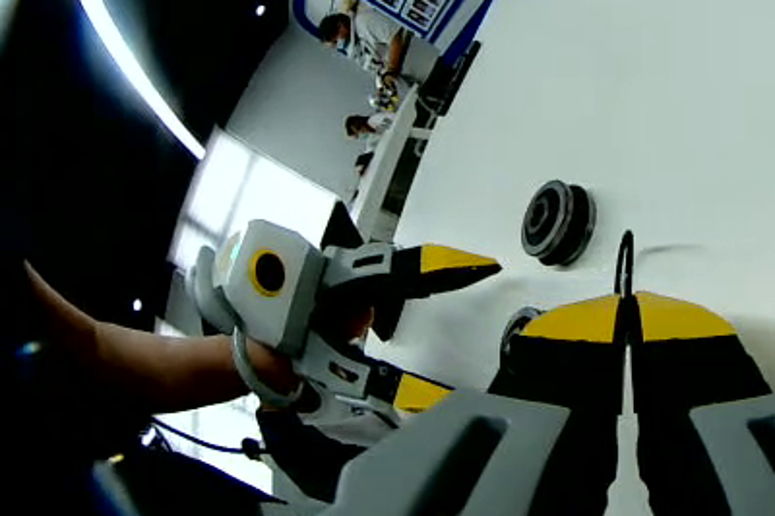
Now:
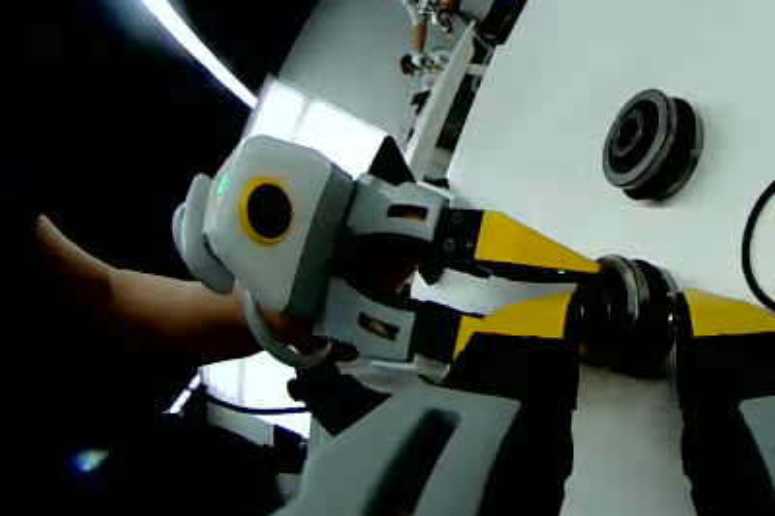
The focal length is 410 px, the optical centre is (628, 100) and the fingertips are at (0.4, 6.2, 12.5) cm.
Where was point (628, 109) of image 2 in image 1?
[539, 196]
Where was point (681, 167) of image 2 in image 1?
[578, 239]
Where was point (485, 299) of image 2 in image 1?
[423, 360]
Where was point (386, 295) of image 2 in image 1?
[349, 349]
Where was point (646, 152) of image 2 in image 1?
[550, 229]
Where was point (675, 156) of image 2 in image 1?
[572, 231]
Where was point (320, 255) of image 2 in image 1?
[304, 306]
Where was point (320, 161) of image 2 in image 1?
[302, 241]
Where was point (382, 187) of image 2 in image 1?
[345, 253]
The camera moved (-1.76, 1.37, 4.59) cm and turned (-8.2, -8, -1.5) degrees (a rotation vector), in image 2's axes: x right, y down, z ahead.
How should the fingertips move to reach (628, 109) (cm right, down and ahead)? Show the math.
Same point in image 1: (539, 196)
Lens distortion: too large to triangulate
Depth ≈ 17.1 cm
Right of the camera = (x − centre x) × depth / focal length = (628 − 628) × 17.1 / 410 = 0.0 cm
Down from the camera = (y − centre y) × depth / focal length = (109 − 100) × 17.1 / 410 = 0.4 cm
Offset = (right, down, depth) − fingertips = (0.0, 0.4, 17.1) − (0.4, 6.2, 12.5) = (-0.4, -5.8, 4.6) cm
Would closing now pinch that exact spot? no
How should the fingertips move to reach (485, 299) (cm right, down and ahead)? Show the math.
Same point in image 1: (423, 360)
Lens distortion: too large to triangulate
Depth ≈ 26.2 cm
Right of the camera ≈ -10.4 cm
Down from the camera ≈ 14.6 cm
Offset = (right, down, depth) − fingertips = (-10.4, 14.6, 26.2) − (0.4, 6.2, 12.5) = (-10.8, 8.4, 13.7) cm
Would closing now pinch that exact spot? no
